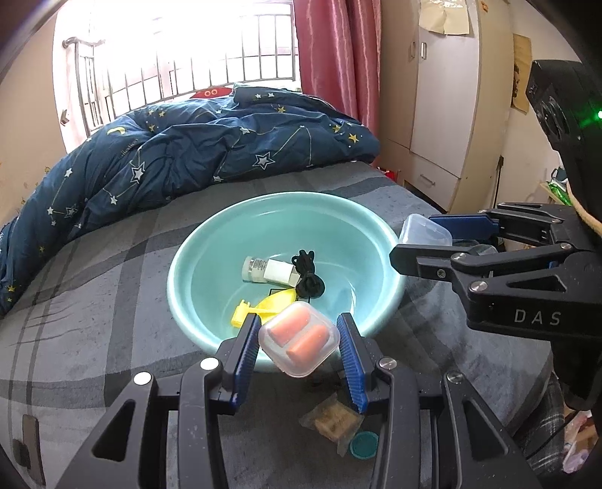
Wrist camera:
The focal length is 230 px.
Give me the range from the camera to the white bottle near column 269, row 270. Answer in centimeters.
32.3 centimeters
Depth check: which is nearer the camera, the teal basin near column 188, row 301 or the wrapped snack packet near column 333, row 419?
the wrapped snack packet
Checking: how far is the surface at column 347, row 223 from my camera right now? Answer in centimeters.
32.1 centimeters
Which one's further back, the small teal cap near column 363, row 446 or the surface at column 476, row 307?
the small teal cap near column 363, row 446
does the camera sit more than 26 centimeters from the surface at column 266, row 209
yes
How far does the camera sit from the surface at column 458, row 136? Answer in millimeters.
729 millimeters
